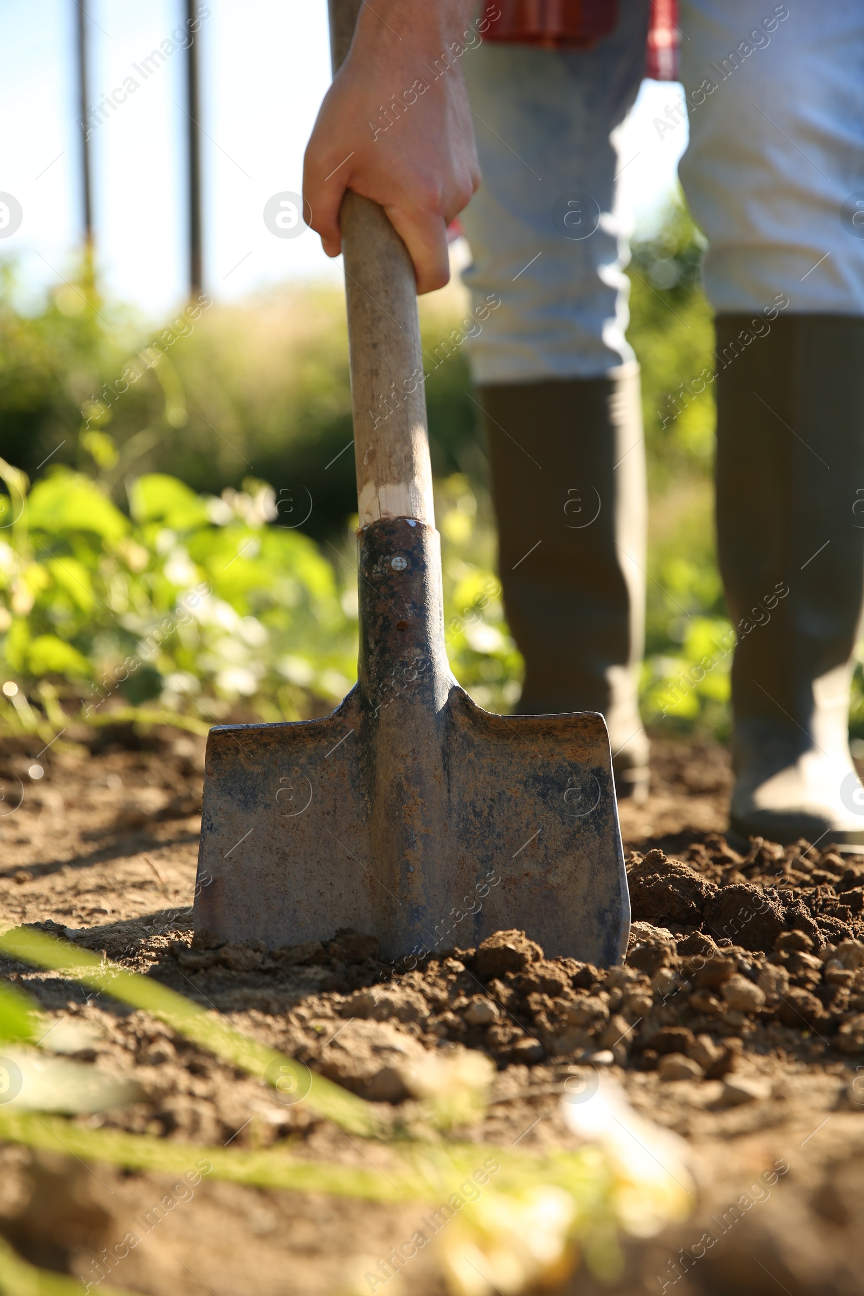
- What depth would a depth sensor at the camera report for the green leaf @ x=73, y=507? Tell me briefly.
- Estimated at 126.7cm.
- The rubber boot @ x=574, y=548 vs pixel x=403, y=393, which is nearer the lens? Tell me briefly.
- Should be pixel x=403, y=393.
- What's the length of the vector from the green leaf @ x=73, y=507 to the metal shovel blade @ x=412, y=802? Answer in a sentence.
- I'd say 56.2cm.
